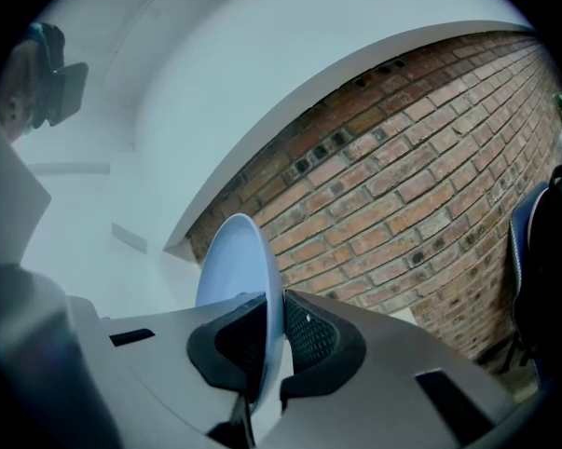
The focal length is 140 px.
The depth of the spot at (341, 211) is 38.7 cm.
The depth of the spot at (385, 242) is 34.5 cm.
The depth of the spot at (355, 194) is 36.4 cm.
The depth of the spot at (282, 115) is 30.9 cm.
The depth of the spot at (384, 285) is 35.4 cm.
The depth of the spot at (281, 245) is 48.3 cm.
